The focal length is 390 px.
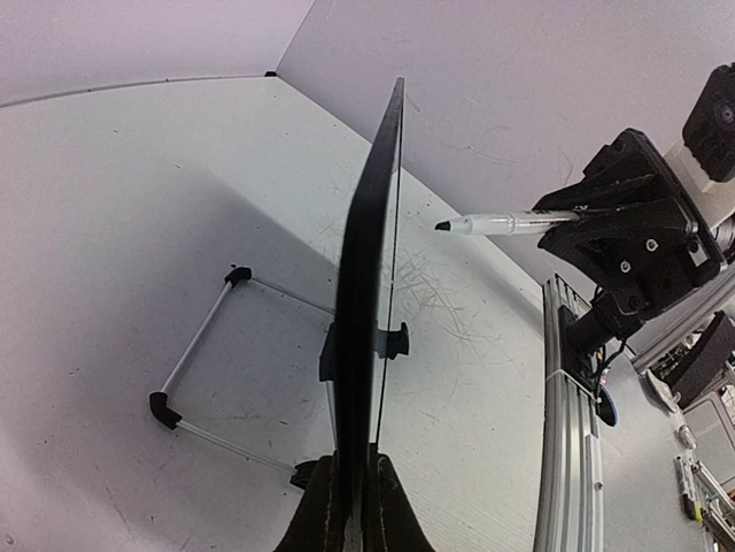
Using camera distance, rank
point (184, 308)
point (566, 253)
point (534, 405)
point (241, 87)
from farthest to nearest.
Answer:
1. point (241, 87)
2. point (534, 405)
3. point (184, 308)
4. point (566, 253)

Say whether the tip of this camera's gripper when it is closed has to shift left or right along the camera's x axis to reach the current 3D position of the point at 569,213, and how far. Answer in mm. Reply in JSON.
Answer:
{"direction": "right", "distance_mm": 98}

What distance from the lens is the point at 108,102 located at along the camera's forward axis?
0.395 metres

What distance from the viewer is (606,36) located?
51.7 cm

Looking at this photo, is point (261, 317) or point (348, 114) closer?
point (261, 317)

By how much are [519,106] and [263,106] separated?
0.460 metres

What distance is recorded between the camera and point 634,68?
0.517 m

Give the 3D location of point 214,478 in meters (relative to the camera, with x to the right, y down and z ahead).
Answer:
(-0.087, 0.127, 0.204)

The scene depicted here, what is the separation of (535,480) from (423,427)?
0.155 m

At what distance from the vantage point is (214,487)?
0.656 feet

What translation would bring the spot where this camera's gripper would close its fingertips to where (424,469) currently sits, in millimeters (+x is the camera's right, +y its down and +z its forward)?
(55, 113, 197)

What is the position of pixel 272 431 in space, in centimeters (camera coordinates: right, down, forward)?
(-5.8, 11.2, 24.9)

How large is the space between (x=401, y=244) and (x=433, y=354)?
178mm

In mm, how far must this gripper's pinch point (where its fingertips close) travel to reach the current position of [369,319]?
55

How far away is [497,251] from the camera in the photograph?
28.36 inches

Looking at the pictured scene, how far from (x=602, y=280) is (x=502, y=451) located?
0.801 ft

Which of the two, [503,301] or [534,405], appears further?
[503,301]

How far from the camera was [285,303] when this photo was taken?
1.120 feet

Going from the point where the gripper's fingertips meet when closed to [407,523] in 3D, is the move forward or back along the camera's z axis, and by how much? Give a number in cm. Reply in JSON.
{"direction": "back", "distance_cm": 3.2}

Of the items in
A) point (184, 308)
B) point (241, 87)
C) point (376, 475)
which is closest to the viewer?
point (376, 475)

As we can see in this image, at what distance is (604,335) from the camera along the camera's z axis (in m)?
0.534

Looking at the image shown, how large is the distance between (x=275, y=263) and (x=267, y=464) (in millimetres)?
192

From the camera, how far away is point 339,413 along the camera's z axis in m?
0.067

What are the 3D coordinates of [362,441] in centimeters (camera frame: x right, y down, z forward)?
(0.1, 3.4, 7.2)

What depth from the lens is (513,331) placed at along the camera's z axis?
53.4 cm

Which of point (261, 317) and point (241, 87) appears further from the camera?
point (241, 87)

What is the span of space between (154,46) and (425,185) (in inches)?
21.82
